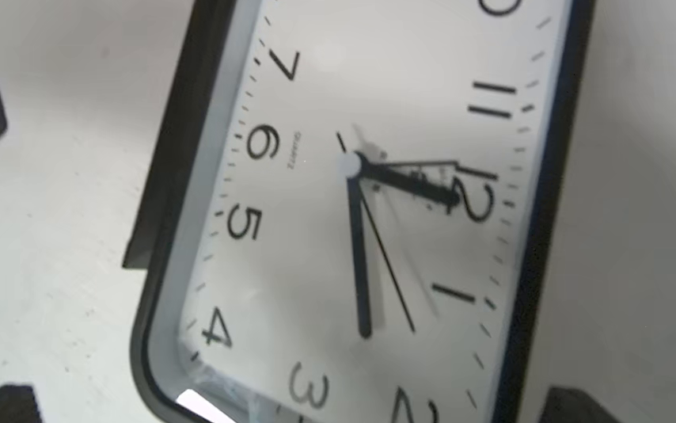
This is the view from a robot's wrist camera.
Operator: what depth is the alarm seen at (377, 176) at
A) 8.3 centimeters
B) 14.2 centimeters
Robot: B
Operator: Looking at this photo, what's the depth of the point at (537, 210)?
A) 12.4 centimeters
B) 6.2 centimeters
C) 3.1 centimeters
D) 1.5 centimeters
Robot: A
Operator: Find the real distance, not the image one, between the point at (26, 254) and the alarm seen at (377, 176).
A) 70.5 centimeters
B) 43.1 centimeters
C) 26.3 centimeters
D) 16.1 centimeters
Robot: D
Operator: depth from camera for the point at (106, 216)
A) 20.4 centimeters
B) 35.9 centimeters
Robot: A
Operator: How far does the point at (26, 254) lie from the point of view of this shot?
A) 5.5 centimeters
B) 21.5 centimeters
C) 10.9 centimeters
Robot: B
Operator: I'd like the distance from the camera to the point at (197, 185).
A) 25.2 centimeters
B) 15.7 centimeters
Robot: B
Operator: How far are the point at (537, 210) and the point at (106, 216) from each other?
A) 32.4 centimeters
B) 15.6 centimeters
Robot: B
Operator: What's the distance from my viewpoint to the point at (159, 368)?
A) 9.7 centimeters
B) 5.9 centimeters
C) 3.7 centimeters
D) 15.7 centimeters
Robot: D
